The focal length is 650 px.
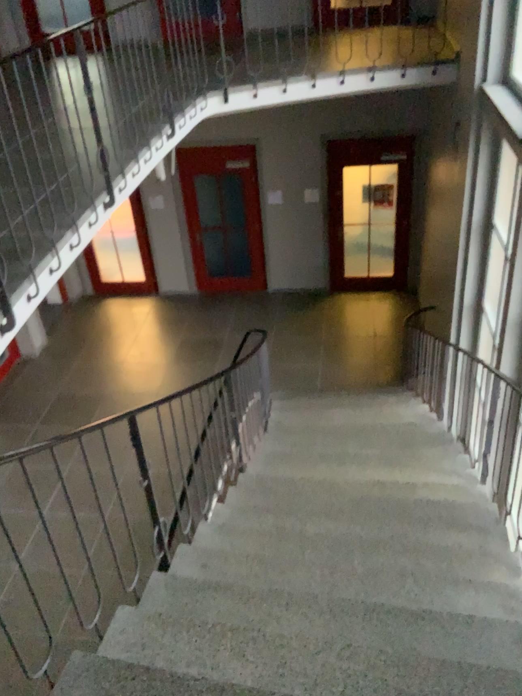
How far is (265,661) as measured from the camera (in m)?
2.29

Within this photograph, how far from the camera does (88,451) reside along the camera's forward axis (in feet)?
7.51

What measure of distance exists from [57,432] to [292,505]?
6.76 feet

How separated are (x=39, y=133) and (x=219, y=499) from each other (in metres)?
2.27

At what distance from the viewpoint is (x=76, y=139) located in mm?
3580

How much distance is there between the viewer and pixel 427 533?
351 centimetres

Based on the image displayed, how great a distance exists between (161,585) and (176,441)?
69cm

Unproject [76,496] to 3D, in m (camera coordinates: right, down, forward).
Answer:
(-0.62, 0.50, 2.20)

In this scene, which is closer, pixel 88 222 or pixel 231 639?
pixel 231 639

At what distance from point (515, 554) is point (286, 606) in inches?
50.2

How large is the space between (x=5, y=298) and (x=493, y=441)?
9.23ft

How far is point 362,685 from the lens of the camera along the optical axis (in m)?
2.19

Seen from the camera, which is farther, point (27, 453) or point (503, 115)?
point (503, 115)

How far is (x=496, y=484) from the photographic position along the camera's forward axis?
3856 mm

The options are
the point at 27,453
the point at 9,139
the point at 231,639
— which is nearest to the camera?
the point at 27,453

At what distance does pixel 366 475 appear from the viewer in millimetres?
4471

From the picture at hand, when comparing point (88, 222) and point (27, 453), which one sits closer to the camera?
point (27, 453)

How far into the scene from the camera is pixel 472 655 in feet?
7.75

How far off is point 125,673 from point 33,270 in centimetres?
183

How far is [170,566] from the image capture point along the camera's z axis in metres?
2.93

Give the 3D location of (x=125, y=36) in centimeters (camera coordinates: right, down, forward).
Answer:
(-86, -197, 407)

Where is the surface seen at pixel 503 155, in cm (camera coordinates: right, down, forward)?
(167, -133, 450)

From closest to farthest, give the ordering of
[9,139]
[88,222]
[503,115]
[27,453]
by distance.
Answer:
[27,453]
[9,139]
[88,222]
[503,115]
